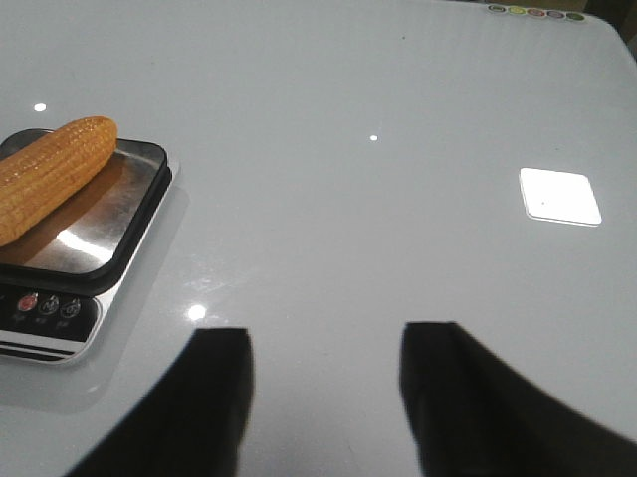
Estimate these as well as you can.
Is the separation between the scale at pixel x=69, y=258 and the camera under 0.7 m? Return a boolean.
True
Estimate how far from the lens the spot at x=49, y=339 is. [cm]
Approximately 30.5 cm.
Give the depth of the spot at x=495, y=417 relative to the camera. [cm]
Somewhere near 8.2 cm.
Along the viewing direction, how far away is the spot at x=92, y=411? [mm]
It's 299 mm away.
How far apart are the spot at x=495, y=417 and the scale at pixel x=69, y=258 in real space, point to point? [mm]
approx 316 mm
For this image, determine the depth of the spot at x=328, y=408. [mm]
About 307 mm from the camera.
